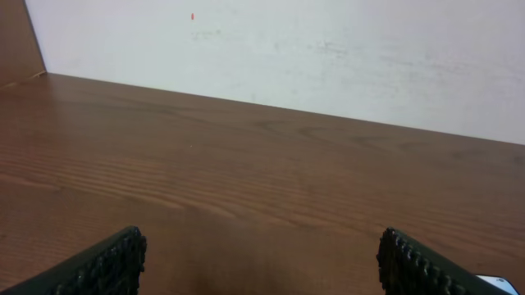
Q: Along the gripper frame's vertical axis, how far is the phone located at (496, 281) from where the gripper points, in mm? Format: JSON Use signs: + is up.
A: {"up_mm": -180}
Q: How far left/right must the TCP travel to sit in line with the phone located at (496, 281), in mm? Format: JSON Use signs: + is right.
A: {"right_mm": 248}
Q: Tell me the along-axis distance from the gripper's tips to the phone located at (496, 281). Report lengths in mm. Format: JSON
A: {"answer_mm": 121}
